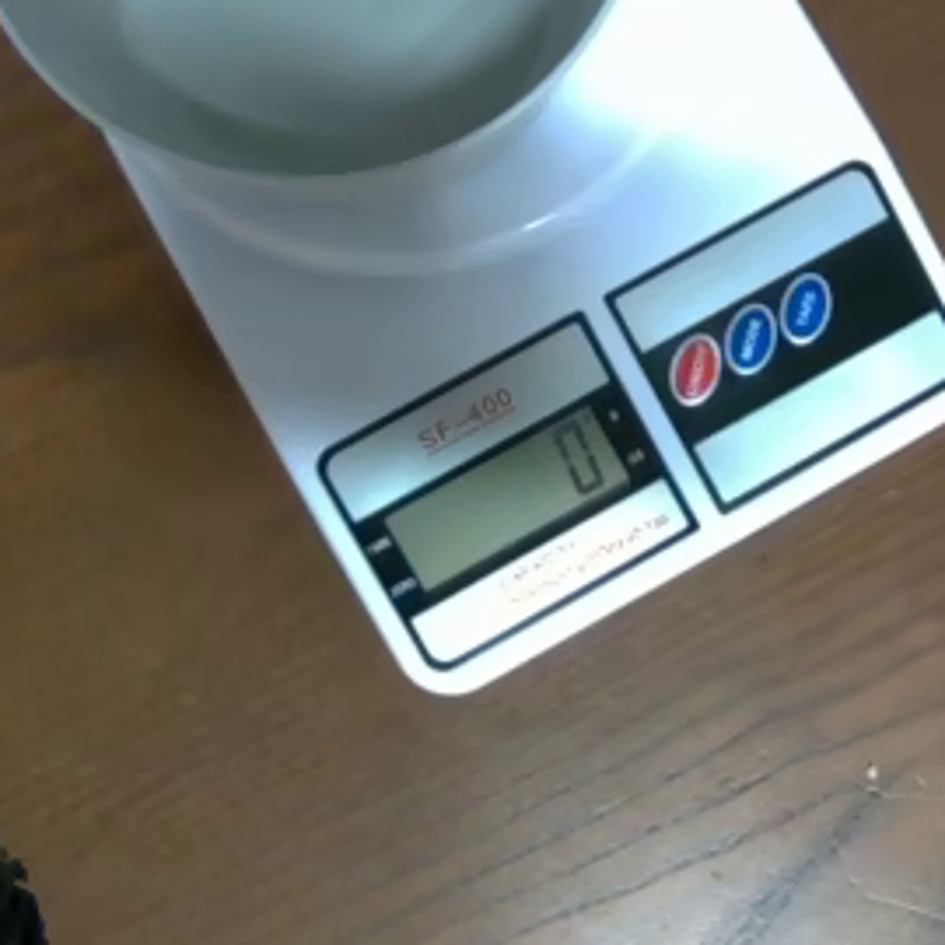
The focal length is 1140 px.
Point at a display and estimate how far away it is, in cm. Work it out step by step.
Location: (558, 470)
Edge pixels: (405, 553), (611, 442)
Apparent span = sqrt((611 - 405)^2 + (553 - 442)^2) = 234 px
True span: about 5.1 cm
Depth = focal length * true span / apparent span = 1140 * 5.1 / 234 = 24.8 cm
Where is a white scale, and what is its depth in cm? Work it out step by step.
Location: (575, 362)
Edge pixels: (267, 433), (858, 113)
Apparent span = sqrt((858 - 267)^2 + (433 - 113)^2) = 672 px
True span: about 14.9 cm
Depth = focal length * true span / apparent span = 1140 * 14.9 / 672 = 25.3 cm
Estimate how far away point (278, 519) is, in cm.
26.7
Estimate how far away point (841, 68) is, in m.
0.279
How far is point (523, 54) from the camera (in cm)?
22.5
